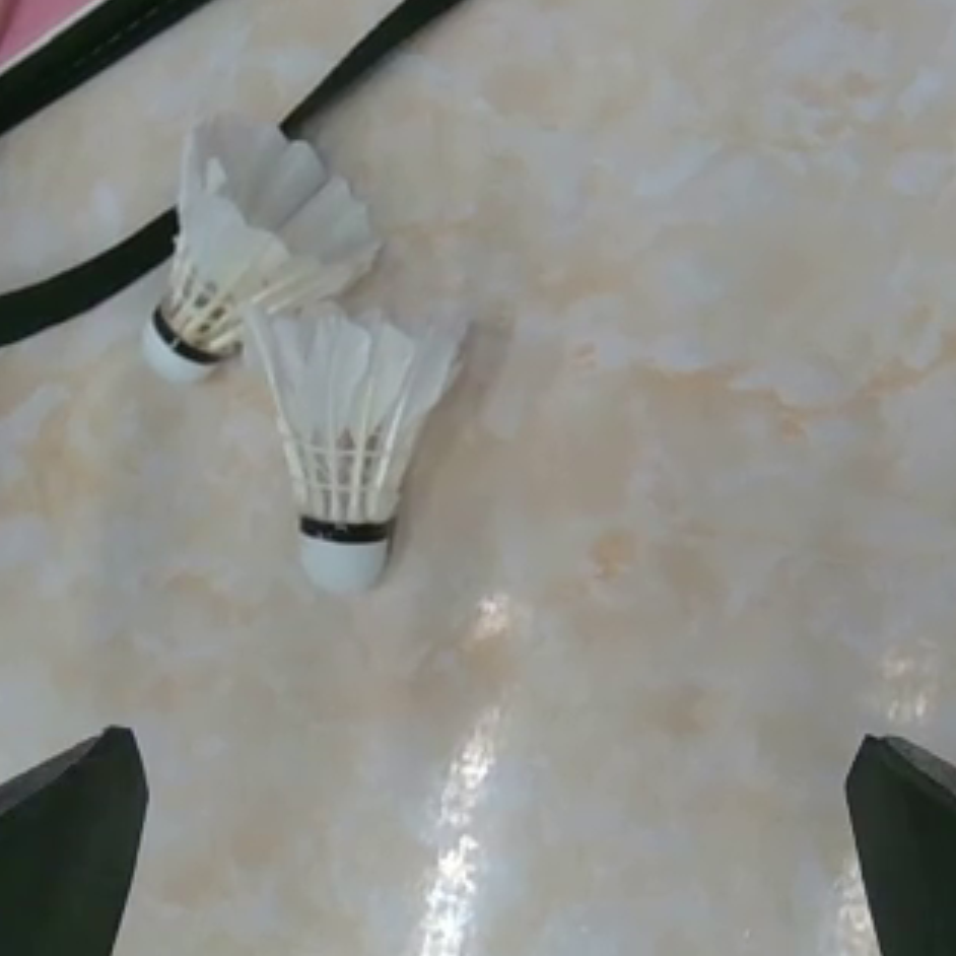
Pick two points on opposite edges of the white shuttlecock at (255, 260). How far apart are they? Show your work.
Actual span ≈ 5.4 cm
Edges: (176, 242), (352, 282)
Span in pixels = sqrt((352 - 176)^2 + (282 - 242)^2) = 180 px
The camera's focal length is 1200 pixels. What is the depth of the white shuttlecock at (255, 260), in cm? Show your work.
Distance from the camera = focal length * actual span / span in pixels = 1200 * 5.4 / 180 = 36.0 cm
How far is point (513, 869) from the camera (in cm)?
34.5
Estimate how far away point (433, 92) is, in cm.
37.4
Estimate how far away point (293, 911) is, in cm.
37.8
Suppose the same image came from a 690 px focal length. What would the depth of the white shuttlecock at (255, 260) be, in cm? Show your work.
Distance from the camera = focal length * actual span / span in pixels = 690 * 5.4 / 180 = 20.7 cm
